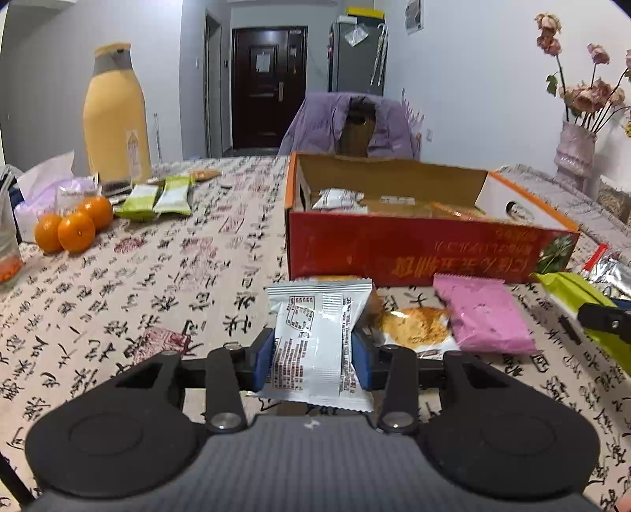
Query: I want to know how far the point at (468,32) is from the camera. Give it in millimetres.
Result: 1107
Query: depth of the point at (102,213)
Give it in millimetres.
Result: 328
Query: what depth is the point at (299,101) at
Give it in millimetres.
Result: 4257
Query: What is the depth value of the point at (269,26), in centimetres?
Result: 348.1
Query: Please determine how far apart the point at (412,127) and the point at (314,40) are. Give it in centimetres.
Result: 300.0
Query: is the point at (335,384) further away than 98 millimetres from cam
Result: yep
